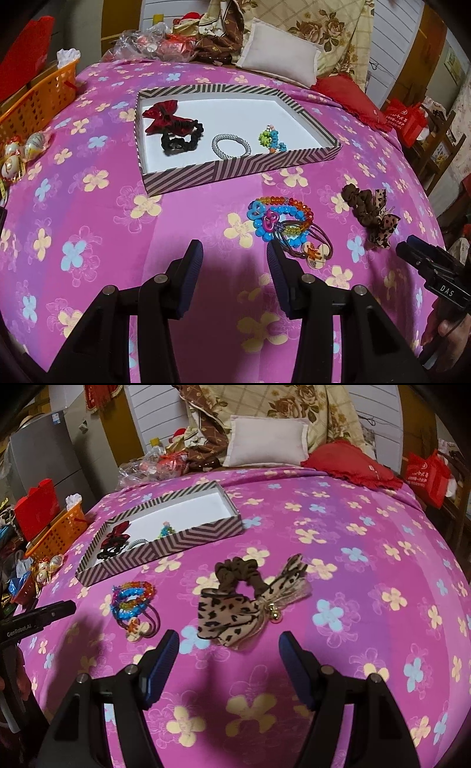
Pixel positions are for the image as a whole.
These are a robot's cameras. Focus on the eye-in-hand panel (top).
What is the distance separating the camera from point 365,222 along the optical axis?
22.6cm

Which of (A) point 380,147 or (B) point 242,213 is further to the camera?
(A) point 380,147

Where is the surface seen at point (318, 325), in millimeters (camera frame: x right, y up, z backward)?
(30, -46, -48)

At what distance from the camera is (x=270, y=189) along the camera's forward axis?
0.233 metres

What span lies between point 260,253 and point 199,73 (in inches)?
20.99

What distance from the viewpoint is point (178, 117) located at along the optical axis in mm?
265

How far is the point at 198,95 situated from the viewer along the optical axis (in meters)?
0.325

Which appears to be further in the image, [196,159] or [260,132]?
[260,132]

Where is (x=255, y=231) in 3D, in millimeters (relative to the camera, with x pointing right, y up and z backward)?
(21, -36, -190)

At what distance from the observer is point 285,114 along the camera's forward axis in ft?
1.241

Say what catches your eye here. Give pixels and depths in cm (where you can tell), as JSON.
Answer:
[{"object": "silver bracelet", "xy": [231, 147]}, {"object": "small bead charm", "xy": [273, 139], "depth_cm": 26.7}, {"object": "striped tray", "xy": [235, 172], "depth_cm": 22.0}, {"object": "red bow scrunchie", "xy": [168, 121], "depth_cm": 24.8}, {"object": "orange basket", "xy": [33, 97]}, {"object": "brown leopard-bow scrunchie", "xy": [371, 212], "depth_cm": 23.7}]

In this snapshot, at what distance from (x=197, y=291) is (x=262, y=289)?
2.43 inches

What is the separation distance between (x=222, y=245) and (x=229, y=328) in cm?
8.2

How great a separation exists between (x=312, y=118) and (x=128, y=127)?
1.167 feet

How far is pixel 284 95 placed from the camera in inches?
14.88

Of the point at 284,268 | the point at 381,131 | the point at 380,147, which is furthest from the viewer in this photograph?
the point at 381,131

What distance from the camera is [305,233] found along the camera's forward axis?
19.4 cm

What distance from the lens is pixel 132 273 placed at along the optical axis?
0.456ft
